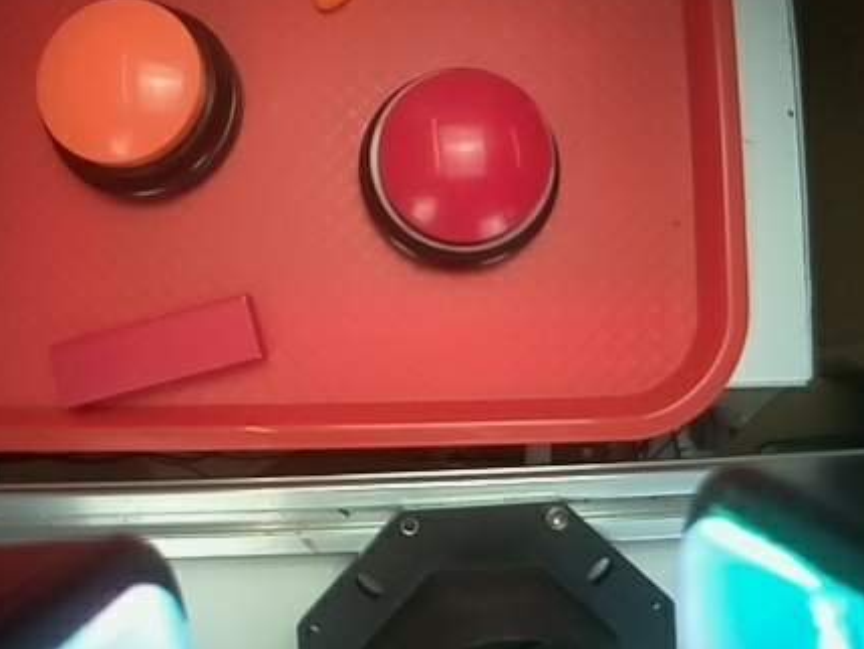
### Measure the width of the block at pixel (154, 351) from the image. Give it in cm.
about 2.7 cm

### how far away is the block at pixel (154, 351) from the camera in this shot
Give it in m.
about 0.280 m

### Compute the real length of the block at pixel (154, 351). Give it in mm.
about 90 mm

